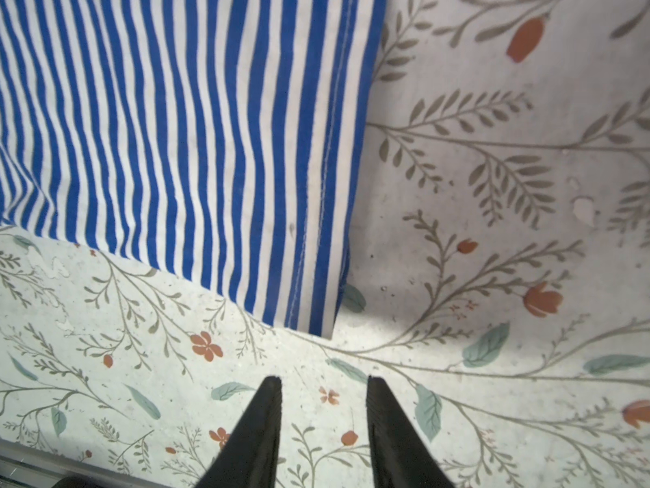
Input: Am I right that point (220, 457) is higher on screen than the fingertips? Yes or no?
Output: No.
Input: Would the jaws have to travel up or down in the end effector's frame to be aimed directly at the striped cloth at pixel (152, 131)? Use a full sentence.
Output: For pointing at the striped cloth at pixel (152, 131), the required vertical shift in gripper coordinates is up.
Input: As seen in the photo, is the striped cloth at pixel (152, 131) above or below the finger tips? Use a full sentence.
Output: In the photo, the striped cloth at pixel (152, 131) is above the finger tips.
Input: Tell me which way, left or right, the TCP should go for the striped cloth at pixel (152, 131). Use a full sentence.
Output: To line up with the striped cloth at pixel (152, 131), the gripper must shift left.
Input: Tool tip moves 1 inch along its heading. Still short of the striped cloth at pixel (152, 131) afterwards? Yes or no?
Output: Yes
